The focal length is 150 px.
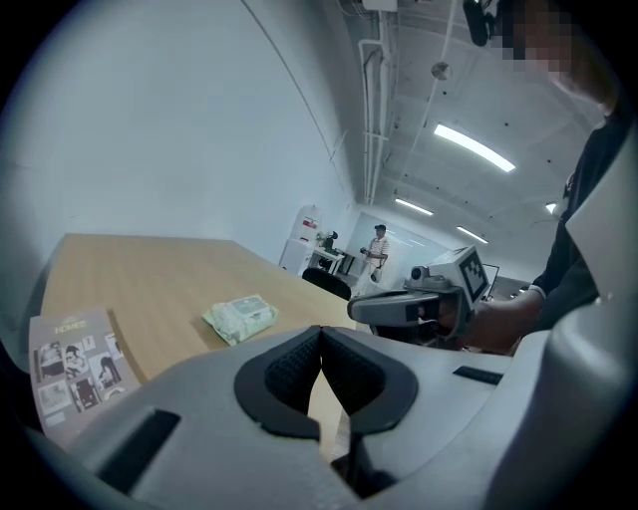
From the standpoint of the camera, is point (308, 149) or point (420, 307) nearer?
point (420, 307)

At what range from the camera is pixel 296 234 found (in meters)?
1.886

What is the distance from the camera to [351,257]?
495.5 cm

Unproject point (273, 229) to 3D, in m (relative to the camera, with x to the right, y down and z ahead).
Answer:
(-0.477, -0.245, 1.542)

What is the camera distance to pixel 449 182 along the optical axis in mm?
3145

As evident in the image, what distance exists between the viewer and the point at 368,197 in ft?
14.792

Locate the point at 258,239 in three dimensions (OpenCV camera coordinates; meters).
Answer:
(-0.577, -0.127, 1.383)

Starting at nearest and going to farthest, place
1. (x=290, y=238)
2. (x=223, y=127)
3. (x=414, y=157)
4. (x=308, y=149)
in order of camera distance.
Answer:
1. (x=223, y=127)
2. (x=308, y=149)
3. (x=290, y=238)
4. (x=414, y=157)

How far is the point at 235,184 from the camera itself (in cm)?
90.2

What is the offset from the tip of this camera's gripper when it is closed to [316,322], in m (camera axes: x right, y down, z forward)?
(-0.016, 0.198, 0.403)

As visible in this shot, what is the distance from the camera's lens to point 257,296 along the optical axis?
0.421 m

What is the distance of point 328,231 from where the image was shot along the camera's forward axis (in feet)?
11.227

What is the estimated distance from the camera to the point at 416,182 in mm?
3933

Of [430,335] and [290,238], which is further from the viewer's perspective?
[290,238]

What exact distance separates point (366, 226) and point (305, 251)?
3627 mm

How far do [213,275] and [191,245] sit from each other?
319mm

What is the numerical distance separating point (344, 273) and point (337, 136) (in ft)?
13.307

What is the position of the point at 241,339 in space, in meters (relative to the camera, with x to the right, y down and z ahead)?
(-0.174, 0.196, 0.290)

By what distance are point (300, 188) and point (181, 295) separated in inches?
63.88

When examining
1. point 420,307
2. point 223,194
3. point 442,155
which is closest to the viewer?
point 420,307

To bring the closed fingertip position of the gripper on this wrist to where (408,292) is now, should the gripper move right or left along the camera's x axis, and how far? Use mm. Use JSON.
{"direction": "right", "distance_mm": 114}

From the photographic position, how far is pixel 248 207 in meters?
1.102

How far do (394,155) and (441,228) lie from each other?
2.801 meters

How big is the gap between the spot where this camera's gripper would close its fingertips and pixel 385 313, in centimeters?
7.3

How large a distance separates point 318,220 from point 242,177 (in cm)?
111.9

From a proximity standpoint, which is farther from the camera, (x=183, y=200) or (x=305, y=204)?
(x=305, y=204)

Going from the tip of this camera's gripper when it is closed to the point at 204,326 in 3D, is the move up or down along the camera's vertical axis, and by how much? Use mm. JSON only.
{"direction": "down", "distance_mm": 123}
